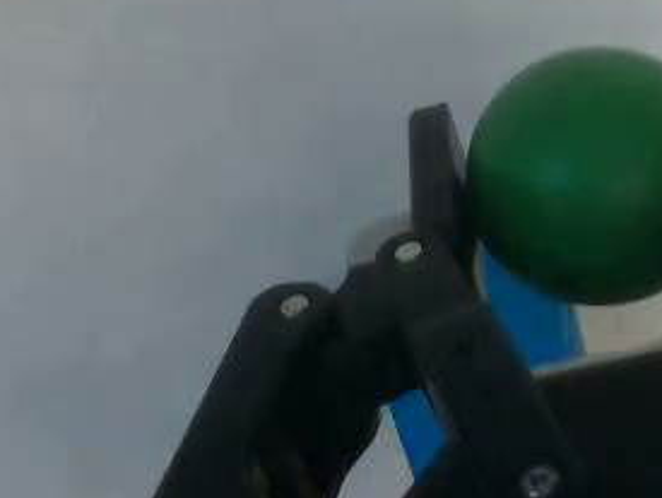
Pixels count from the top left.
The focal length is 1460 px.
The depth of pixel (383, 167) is 15.6 inches.
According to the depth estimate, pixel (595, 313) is 16.4 inches from the camera.
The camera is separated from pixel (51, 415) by 18.3 inches.
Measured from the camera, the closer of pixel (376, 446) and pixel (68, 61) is pixel (68, 61).
